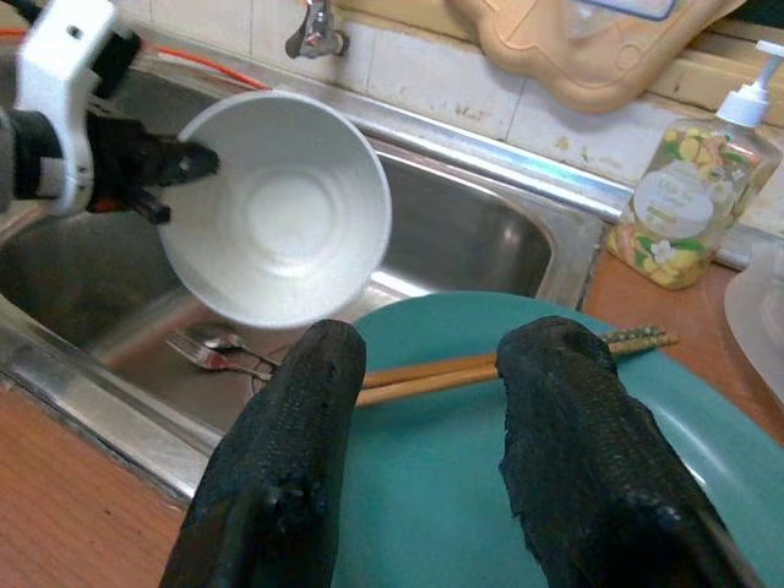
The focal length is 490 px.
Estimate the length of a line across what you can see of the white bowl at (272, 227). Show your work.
True size ~ 17.6 cm
Endpoints: (245, 324), (309, 100)
Size in the image = sqrt((309 - 245)**2 + (324 - 100)**2) = 233 px
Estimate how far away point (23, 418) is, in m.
0.209
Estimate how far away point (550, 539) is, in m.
0.072
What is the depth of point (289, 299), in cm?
39.8
